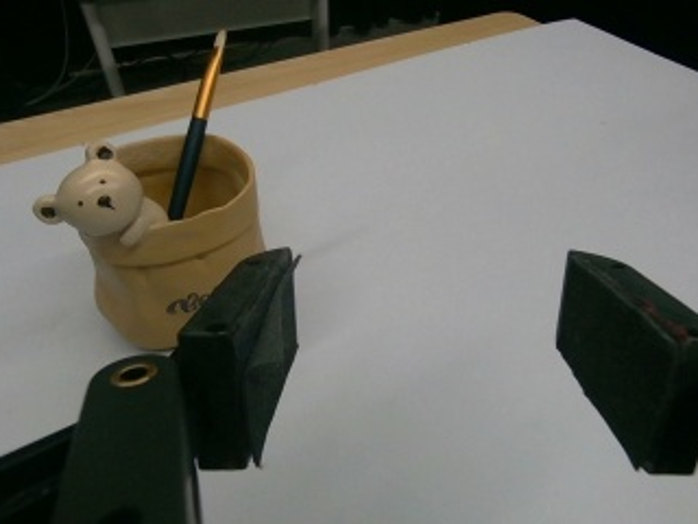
Question: Camera distance of the point at (101, 256)?
Answer: 198 millimeters or so.

Question: Compute the depth of the point at (354, 291) in camera coordinates.
Answer: About 270 millimeters.

Question: Is the point at (11, 302) more in the foreground than the point at (323, 391)?
Answer: No.

Question: How far into the scene is the point at (432, 49), counting from the camera?
Answer: Roughly 563 millimeters from the viewpoint.

